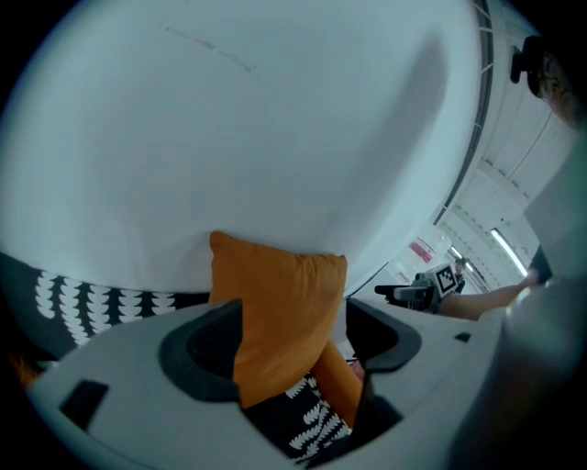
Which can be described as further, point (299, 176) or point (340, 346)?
point (340, 346)

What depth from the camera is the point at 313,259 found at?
0.307 metres

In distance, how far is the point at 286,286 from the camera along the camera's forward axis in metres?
0.223

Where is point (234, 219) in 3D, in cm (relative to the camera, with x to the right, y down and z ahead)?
(-8.4, -2.0, 18.6)

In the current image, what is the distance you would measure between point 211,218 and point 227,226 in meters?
0.026

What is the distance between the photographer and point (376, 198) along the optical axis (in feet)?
1.138

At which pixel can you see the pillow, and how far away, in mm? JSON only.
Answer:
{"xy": [276, 313], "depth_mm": 206}

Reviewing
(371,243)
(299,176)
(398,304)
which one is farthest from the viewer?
(371,243)

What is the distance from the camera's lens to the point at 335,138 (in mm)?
174

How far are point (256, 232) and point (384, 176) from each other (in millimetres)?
334

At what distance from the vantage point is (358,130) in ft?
0.591

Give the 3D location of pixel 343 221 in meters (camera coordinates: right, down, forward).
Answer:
(0.124, -0.032, 0.336)

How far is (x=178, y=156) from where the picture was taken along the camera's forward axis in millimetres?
102

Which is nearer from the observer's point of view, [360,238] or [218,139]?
[218,139]

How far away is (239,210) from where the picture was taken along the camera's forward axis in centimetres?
18.2

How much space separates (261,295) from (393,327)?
0.179 metres

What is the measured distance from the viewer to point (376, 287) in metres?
0.348

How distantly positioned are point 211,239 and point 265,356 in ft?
0.748
